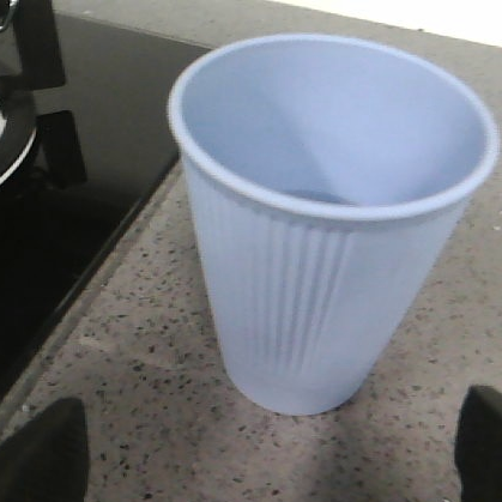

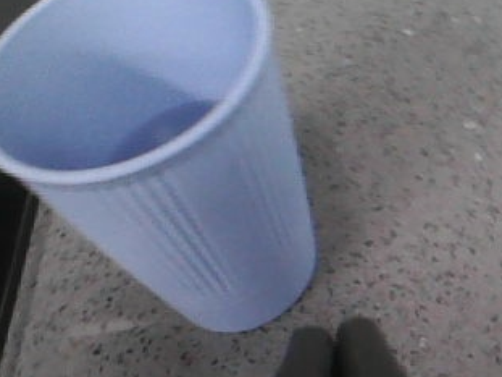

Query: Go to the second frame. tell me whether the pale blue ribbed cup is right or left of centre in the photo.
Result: left
